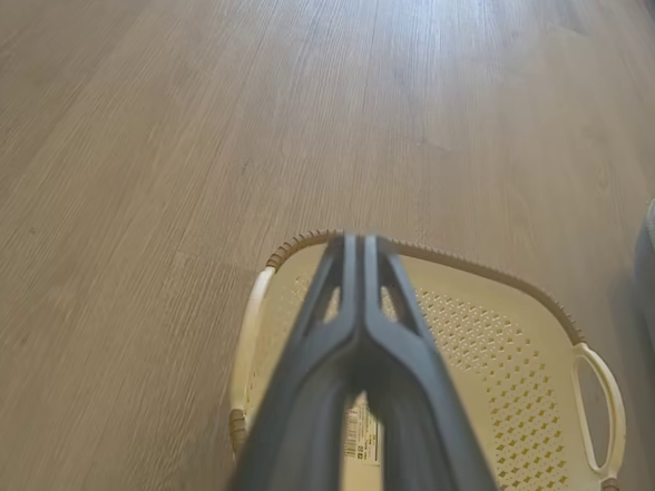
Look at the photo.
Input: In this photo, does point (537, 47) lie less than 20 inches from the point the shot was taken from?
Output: No.
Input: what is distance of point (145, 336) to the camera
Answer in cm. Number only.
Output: 55.3
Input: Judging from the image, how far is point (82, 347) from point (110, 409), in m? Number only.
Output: 0.066
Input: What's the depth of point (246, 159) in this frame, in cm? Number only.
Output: 72.4
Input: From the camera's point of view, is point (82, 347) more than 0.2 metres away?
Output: Yes.
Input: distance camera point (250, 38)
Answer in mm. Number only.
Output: 879
